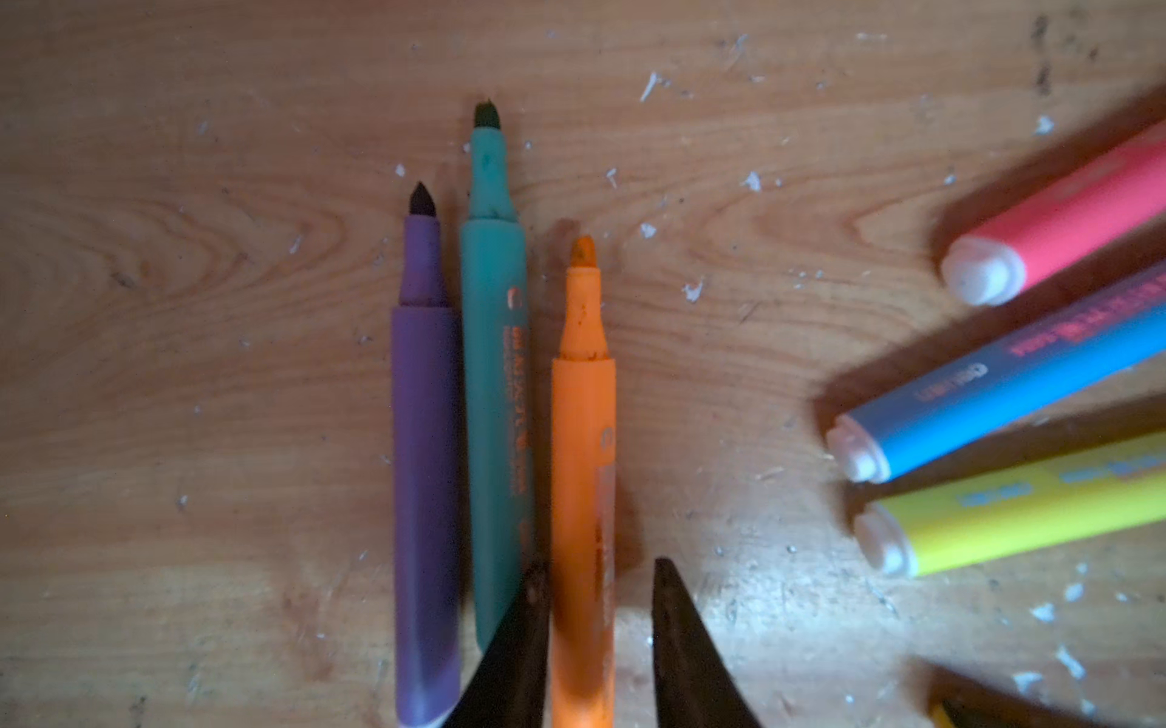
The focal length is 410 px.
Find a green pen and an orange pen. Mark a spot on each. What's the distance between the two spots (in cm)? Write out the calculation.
Green pen: pixel (490, 378), depth ≈ 9.1 cm
Orange pen: pixel (583, 472), depth ≈ 9.0 cm
Gap across the image ≈ 2.8 cm
Depth gap = 9.1 - 9.0 = 0.1 cm
Distance = √(gap across the image² + depth gap²) = √(2.8² + 0.1²) = 2.8 cm
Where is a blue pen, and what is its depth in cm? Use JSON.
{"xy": [1010, 390], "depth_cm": 8.5}
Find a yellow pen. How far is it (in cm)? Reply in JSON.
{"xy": [1022, 511], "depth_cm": 8.8}
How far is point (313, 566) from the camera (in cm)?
11.2
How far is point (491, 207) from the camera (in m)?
0.09
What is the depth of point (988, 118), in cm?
9.4
